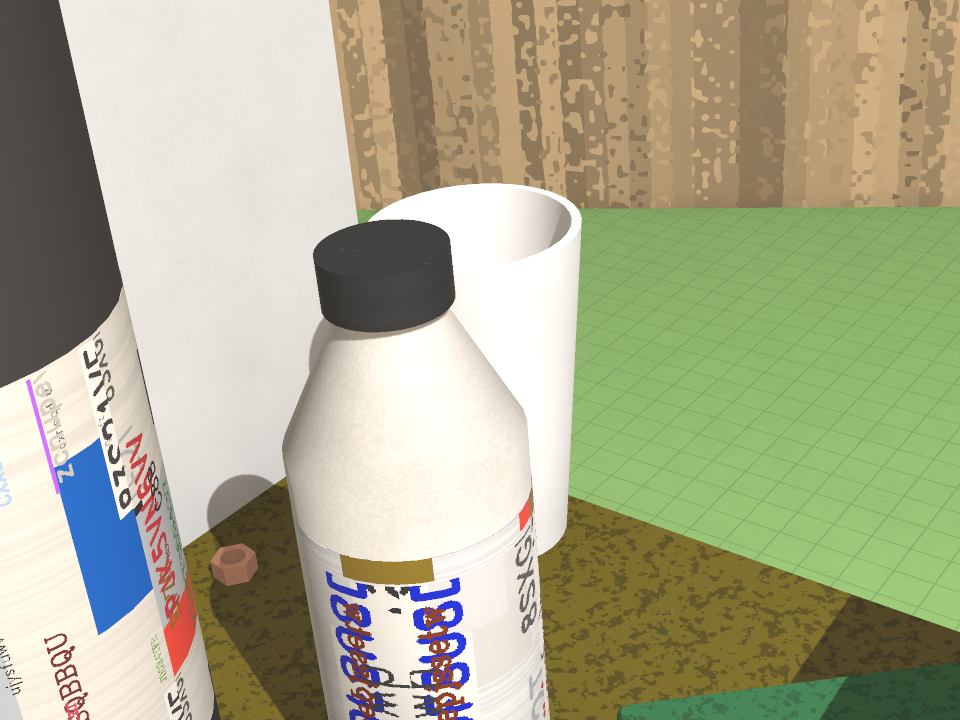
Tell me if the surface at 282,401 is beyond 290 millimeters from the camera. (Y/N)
Y.
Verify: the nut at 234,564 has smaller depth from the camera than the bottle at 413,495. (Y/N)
N.
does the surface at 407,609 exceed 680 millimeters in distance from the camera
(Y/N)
N.
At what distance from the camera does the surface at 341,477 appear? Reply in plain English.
307 millimeters.
